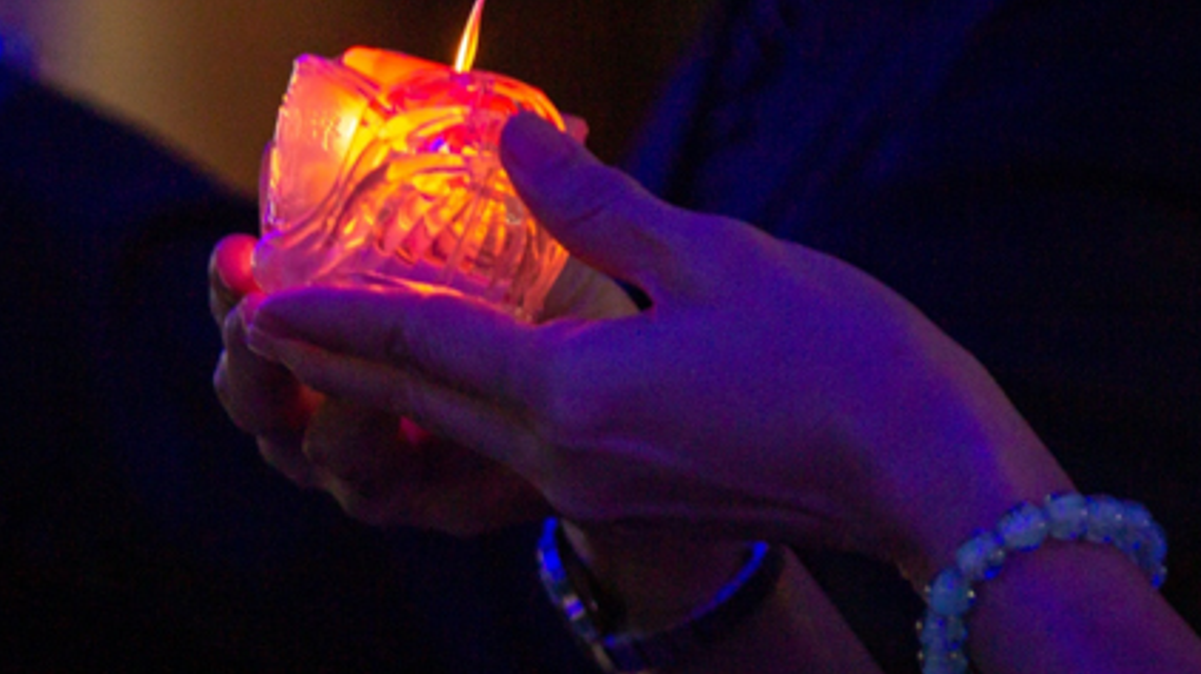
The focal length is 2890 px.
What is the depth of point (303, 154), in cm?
58.3
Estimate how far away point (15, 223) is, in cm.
75.7
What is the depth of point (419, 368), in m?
0.551
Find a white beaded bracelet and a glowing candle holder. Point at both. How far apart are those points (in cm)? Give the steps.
White beaded bracelet: pixel (988, 561), depth: about 52.1 cm
Glowing candle holder: pixel (402, 180), depth: about 57.6 cm
Difference in the image plane: about 12.7 cm
Depth difference = 57.6 - 52.1 = 5.5 cm
Distance = sqrt(difference in the image plane^2 + depth difference^2) = sqrt(12.7^2 + 5.5^2) = 13.8 cm
